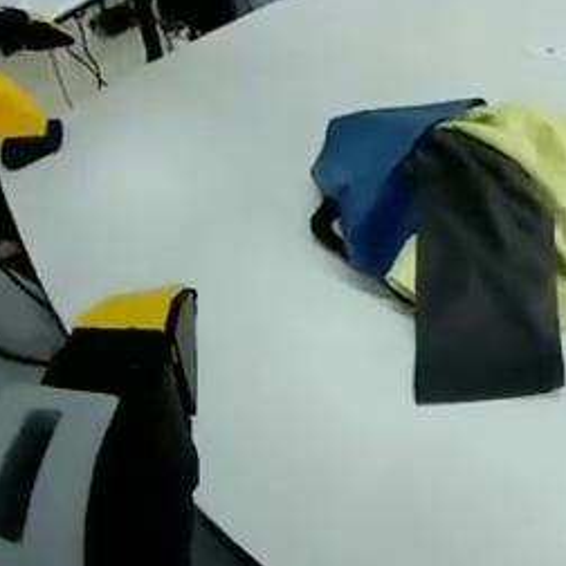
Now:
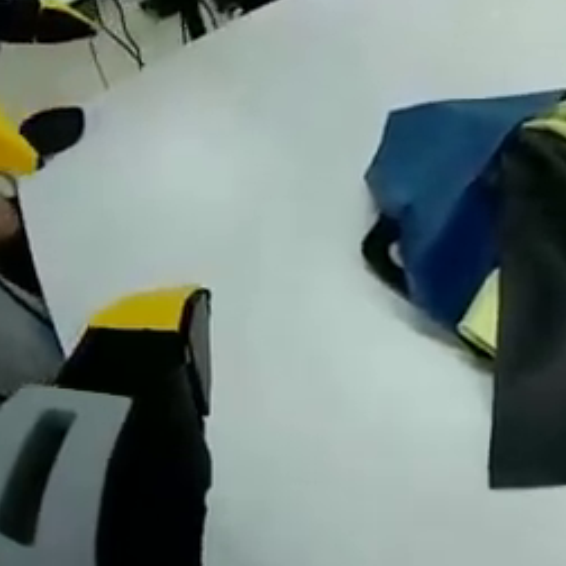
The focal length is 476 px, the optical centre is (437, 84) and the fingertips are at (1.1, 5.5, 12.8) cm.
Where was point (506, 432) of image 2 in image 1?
[427, 360]
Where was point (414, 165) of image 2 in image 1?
[350, 160]
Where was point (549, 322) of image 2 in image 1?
[454, 271]
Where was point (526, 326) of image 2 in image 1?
[437, 275]
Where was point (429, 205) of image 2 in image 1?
[361, 189]
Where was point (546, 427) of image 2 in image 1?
[459, 356]
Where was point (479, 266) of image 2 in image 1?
[400, 232]
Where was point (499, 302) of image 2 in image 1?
[417, 259]
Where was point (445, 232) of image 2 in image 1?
[373, 208]
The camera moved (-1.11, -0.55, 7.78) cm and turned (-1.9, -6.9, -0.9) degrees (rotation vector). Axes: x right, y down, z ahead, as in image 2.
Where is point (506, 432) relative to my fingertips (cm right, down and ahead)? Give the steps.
In image 1: (427, 360)
Lens distortion: too large to triangulate
Estimated depth ~ 17.6 cm
Right of the camera ~ 3.2 cm
Down from the camera ~ 16.2 cm
Offset = (right, down, depth) - fingertips = (3.2, 16.2, 17.6) - (1.1, 5.5, 12.8) = (2.1, 10.7, 4.8) cm
Between the fingers? no
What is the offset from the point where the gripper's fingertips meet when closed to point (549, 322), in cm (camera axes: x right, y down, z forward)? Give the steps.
In image 1: (454, 271)
Lens distortion: too large to triangulate
Estimated depth ~ 20.4 cm
Right of the camera ~ 5.4 cm
Down from the camera ~ 11.4 cm
Offset = (right, down, depth) - fingertips = (5.4, 11.4, 20.4) - (1.1, 5.5, 12.8) = (4.3, 5.9, 7.6) cm
Between the fingers? no
